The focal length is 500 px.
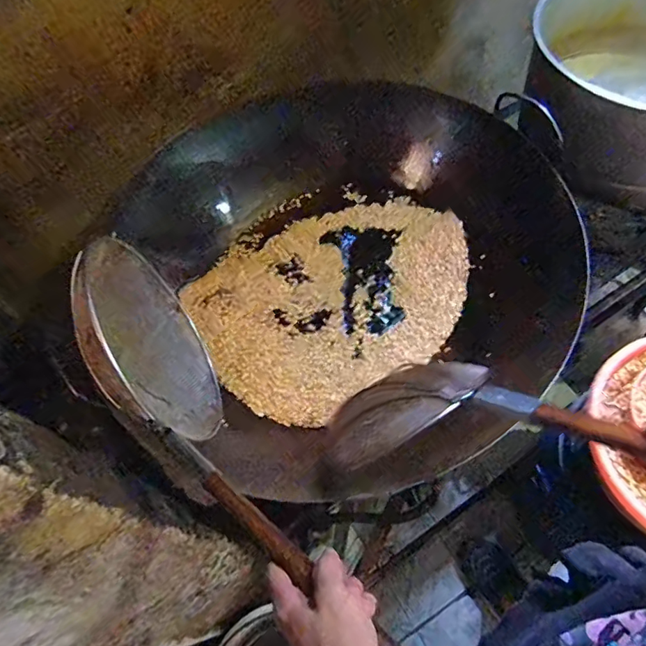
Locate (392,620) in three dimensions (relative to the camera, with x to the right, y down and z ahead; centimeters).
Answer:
(19.3, 80.9, 135.4)

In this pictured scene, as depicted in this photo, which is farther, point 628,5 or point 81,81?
point 628,5

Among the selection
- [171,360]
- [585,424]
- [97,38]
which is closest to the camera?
[585,424]

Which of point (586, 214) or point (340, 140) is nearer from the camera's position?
point (586, 214)

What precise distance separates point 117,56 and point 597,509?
61.91 inches

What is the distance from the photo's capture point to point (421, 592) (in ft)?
4.568

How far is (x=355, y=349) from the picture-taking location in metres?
1.028

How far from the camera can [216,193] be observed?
3.988 ft

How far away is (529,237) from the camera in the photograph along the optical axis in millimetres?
1042

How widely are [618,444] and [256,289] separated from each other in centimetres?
79.5

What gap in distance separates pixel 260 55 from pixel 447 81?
0.759m

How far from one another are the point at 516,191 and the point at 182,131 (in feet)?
2.538

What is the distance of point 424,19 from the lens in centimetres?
148.8

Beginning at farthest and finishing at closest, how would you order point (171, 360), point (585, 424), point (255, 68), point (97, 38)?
point (255, 68), point (97, 38), point (171, 360), point (585, 424)

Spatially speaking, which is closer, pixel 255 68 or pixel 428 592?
pixel 255 68

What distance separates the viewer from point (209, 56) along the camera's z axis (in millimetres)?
1127

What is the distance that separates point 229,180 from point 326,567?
0.991 m

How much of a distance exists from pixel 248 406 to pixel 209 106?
0.703 metres

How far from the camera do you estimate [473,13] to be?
1.470 meters

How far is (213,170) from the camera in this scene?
1212mm

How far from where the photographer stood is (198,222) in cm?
120.7

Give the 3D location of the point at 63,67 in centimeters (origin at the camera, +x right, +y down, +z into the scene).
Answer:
(-51.1, -51.1, 103.7)

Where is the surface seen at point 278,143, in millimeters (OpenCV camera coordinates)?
(-106, -443, 1229)
